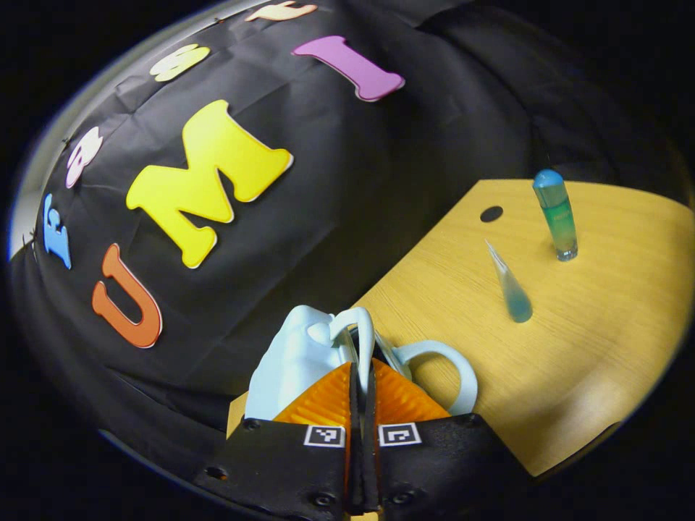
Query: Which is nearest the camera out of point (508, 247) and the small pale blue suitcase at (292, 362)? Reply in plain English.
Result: From the camera's viewpoint, the closer of point (508, 247) and the small pale blue suitcase at (292, 362) is the small pale blue suitcase at (292, 362).
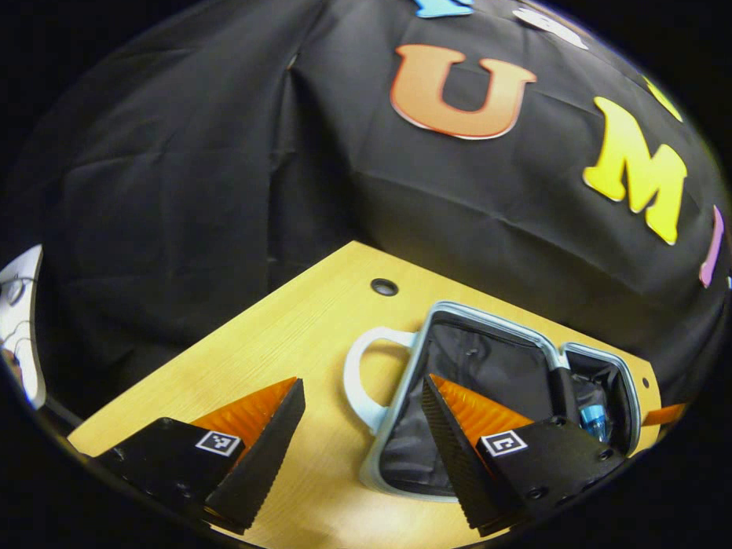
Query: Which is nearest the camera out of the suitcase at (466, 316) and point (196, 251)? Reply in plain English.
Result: From the camera's viewpoint, the closer of the suitcase at (466, 316) and point (196, 251) is the suitcase at (466, 316).
